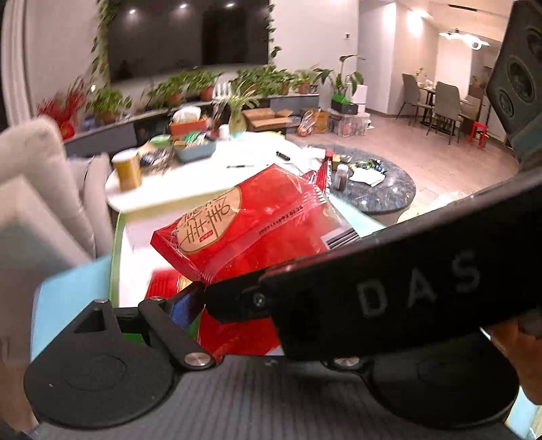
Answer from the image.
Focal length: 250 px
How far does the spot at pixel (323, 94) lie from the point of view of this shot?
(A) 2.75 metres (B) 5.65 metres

(A) 2.75 metres

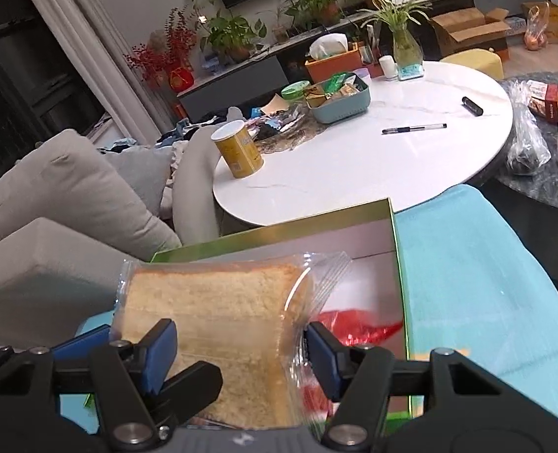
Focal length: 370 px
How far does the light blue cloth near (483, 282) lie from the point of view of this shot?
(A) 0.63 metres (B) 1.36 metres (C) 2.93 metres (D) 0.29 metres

(D) 0.29 metres

